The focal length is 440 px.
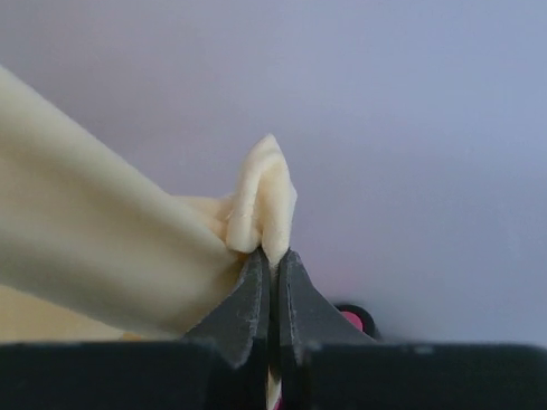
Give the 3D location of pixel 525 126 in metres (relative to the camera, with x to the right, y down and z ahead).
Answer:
(0.134, -0.042, 0.227)

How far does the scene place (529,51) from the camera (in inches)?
7.85

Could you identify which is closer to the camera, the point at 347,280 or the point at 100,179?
the point at 100,179

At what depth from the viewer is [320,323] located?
0.09 metres

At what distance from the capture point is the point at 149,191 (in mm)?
145

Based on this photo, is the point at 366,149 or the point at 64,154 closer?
the point at 64,154

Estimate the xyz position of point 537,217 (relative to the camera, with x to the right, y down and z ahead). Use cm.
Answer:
(16.5, 0.8, 26.7)

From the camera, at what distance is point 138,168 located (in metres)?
0.34

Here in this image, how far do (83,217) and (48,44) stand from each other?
0.19 metres

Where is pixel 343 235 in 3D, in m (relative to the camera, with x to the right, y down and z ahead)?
(0.053, 0.023, 0.331)

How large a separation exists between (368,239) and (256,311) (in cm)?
24.6

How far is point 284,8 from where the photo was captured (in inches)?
8.57

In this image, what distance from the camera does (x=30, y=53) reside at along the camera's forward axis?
0.29 meters

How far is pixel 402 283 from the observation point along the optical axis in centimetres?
35.4

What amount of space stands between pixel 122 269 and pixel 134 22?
0.539 ft

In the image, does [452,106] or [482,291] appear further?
[482,291]

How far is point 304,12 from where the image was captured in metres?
0.22

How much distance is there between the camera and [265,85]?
0.25 m

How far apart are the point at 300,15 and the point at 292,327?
180mm

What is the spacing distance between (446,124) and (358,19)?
0.08 m

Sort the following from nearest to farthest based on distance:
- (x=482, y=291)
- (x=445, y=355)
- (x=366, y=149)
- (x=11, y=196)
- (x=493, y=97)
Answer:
(x=445, y=355) < (x=11, y=196) < (x=493, y=97) < (x=366, y=149) < (x=482, y=291)

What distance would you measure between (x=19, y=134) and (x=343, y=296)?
310 millimetres

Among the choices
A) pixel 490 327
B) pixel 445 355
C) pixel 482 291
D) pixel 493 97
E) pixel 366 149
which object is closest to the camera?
pixel 445 355
